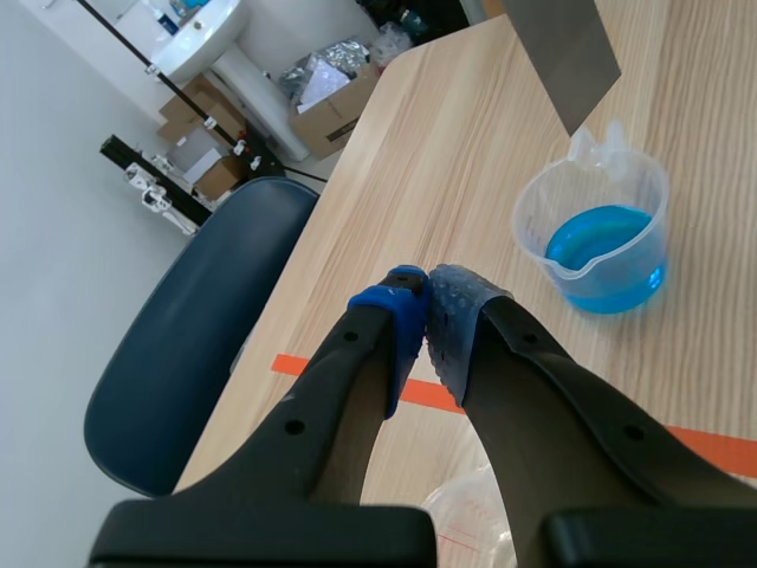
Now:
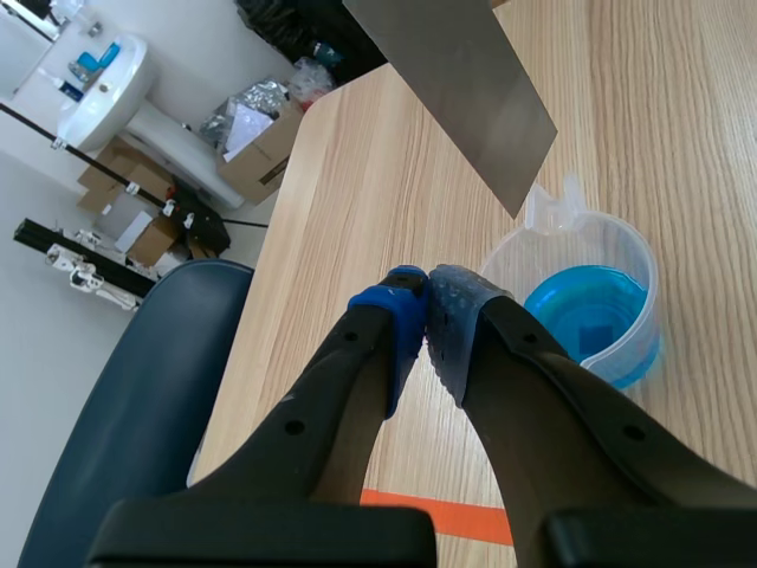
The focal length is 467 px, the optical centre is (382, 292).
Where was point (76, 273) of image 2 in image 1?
[148, 193]
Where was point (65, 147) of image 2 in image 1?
[158, 74]
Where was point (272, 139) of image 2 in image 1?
[346, 98]
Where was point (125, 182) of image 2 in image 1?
[205, 116]
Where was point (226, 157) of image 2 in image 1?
[299, 109]
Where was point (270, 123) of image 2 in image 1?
[346, 82]
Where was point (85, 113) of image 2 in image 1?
[178, 46]
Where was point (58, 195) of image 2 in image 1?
[141, 121]
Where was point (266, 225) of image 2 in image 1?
[326, 180]
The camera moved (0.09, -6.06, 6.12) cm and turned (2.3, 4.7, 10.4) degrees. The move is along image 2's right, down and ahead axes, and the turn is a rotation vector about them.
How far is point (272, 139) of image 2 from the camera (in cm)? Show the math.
Same point in image 1: (346, 98)
Lens distortion: small
Corrected for the turn = (346, 98) rotated by (-2.3, -4.7, -10.4) degrees = (275, 130)
Shift in y = 130 − 139 = -9 px, too small to triangulate
Depth ≈ 201.0 cm
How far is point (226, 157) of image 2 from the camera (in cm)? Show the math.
Same point in image 1: (299, 109)
Lens distortion: small
Corrected for the turn = (299, 109) rotated by (-2.3, -4.7, -10.4) degrees = (230, 148)
Shift in y = 148 − 157 = -9 px, too small to triangulate
Depth ≈ 207.1 cm
